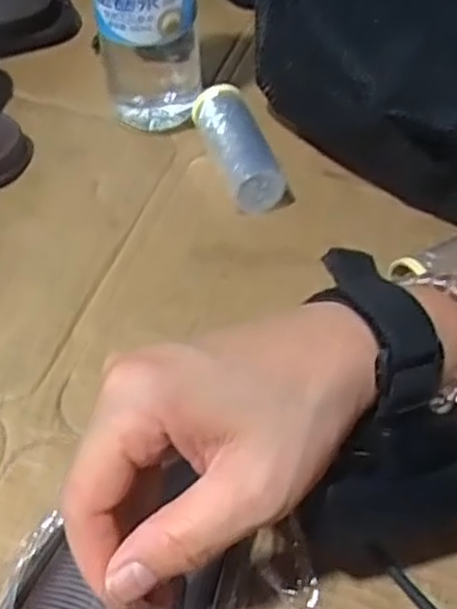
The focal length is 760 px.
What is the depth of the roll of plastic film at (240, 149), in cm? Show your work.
Endpoints: (206, 88), (271, 211)
True span ≈ 8.9 cm
Apparent span = sqrt((271 - 206)^2 + (211 - 88)^2) = 139 px
Distance = focal length * true span / apparent span = 760 * 8.9 / 139 = 48.7 cm
